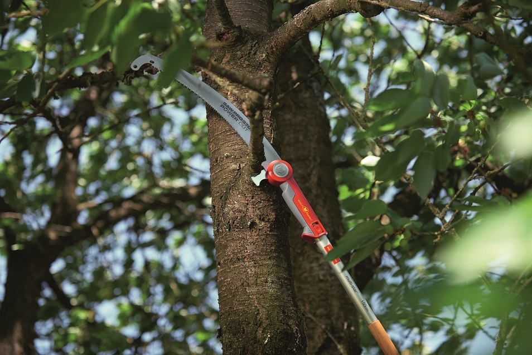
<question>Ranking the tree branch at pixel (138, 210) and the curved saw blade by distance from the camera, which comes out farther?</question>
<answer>The tree branch.</answer>
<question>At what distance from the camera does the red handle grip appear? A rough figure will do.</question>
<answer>About 1.5 m.</answer>
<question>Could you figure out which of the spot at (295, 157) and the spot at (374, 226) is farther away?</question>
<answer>The spot at (295, 157).</answer>
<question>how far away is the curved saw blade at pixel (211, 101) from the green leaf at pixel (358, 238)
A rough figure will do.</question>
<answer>About 0.6 m.</answer>
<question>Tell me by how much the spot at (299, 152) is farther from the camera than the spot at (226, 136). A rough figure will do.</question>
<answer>About 0.7 m.</answer>
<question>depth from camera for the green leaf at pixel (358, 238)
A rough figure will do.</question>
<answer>About 1.1 m.</answer>
